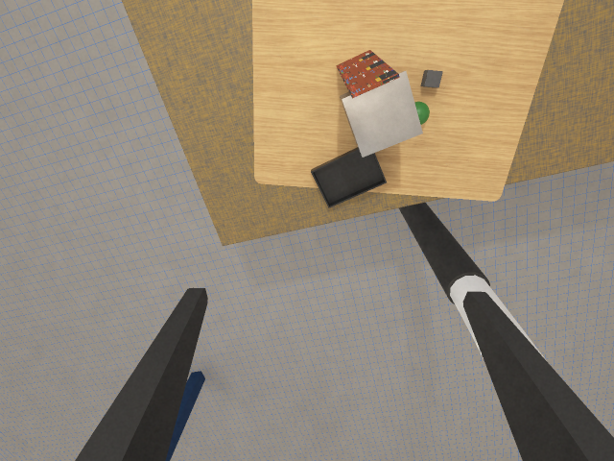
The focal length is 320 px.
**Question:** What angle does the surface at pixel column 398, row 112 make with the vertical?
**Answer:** about 90 degrees

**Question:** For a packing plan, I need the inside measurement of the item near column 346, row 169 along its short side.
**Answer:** about 3.0 inches

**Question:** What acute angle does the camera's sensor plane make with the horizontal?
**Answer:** about 25 degrees

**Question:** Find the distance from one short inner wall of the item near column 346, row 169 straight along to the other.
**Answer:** about 4.5 inches

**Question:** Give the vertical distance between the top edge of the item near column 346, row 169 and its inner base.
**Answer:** about 0.7 inches

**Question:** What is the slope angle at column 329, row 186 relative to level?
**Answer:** about 0 degrees

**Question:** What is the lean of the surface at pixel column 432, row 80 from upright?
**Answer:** about 89 degrees

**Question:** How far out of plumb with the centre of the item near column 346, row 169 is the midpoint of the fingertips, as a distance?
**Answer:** about 3.7 inches

